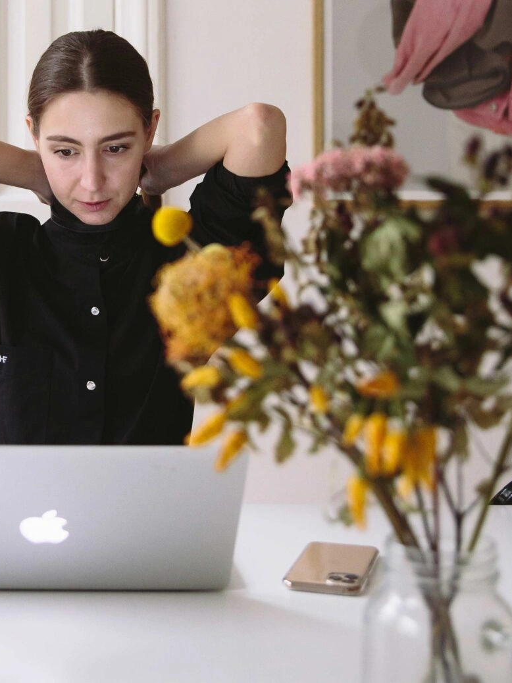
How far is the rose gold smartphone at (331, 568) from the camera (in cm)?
102.7
